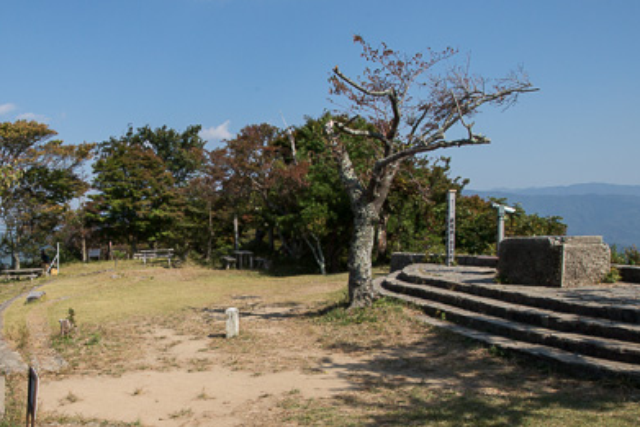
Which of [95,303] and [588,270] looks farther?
[95,303]

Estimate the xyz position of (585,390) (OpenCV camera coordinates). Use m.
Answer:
(2.74, 1.92, 6.73)

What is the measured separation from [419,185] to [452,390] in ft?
44.4

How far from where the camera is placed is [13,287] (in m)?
21.4

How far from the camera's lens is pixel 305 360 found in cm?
850

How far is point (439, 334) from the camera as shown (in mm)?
9684

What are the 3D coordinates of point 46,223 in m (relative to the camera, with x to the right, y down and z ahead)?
(-15.14, 0.39, 30.30)

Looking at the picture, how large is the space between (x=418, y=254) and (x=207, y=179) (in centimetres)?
1396

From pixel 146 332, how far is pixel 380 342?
452cm

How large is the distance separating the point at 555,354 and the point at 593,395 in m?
1.19

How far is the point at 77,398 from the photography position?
667 cm

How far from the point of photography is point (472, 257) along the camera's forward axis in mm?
15652

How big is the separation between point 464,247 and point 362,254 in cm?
969

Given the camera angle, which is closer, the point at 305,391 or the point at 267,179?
the point at 305,391

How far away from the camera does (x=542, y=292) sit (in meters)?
10.2

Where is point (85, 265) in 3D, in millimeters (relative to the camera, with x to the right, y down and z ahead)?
(-11447, 2462, 26914)

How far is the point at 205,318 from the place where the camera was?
1229 cm

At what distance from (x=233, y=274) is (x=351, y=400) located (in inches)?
661

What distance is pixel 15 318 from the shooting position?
12921 mm

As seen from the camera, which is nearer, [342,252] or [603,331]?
[603,331]

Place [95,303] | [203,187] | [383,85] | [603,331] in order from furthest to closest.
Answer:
[203,187], [95,303], [383,85], [603,331]

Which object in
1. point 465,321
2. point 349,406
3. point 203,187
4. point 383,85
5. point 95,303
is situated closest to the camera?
point 349,406

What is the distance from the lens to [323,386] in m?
7.06
